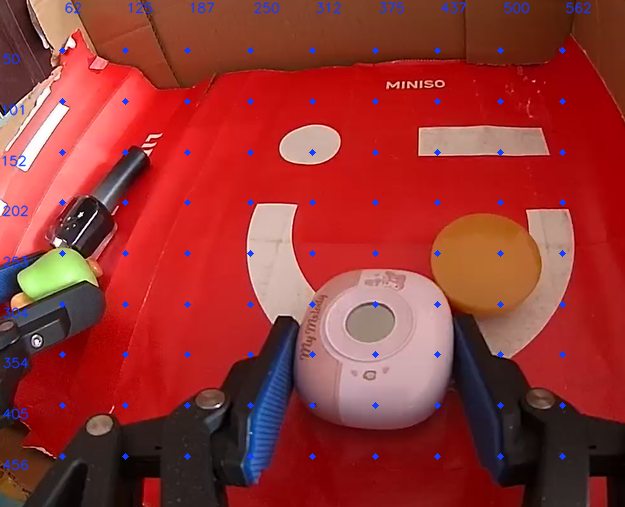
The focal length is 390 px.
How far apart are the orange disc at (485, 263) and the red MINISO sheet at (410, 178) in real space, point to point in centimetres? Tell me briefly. About 6.5 cm apart.
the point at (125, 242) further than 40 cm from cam No
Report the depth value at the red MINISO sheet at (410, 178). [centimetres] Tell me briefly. It's roughly 16.9 cm from the lens.
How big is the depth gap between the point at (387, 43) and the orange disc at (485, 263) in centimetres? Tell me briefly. The point at (387, 43) is 9.5 cm farther back.
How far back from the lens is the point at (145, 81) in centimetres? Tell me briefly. Approximately 26.8 cm.
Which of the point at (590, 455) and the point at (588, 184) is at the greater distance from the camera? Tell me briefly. That's the point at (588, 184).
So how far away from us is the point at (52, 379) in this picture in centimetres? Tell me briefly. 15.2 cm.
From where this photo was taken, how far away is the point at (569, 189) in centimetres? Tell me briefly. 14.2 cm from the camera.
